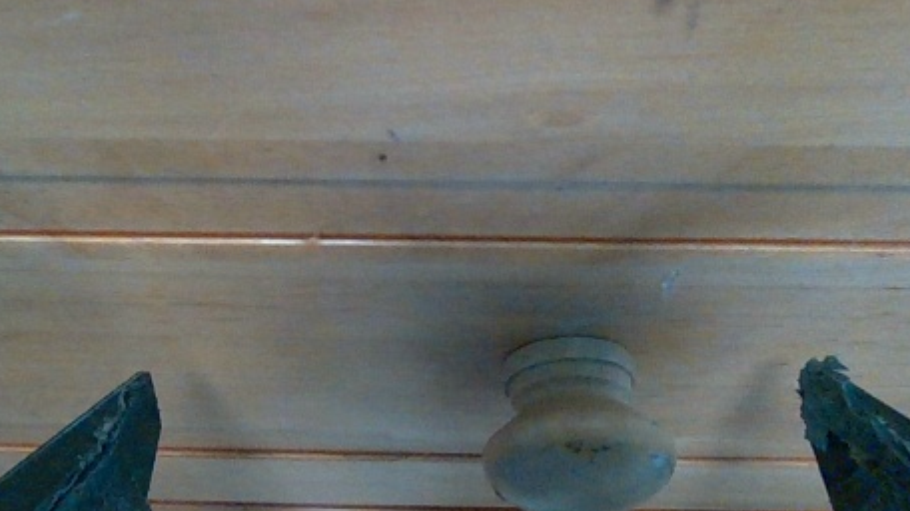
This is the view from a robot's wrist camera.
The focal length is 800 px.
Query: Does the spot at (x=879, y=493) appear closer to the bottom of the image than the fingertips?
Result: yes
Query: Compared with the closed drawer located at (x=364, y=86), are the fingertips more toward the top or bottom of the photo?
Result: bottom
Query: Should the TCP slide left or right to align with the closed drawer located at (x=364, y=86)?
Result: left
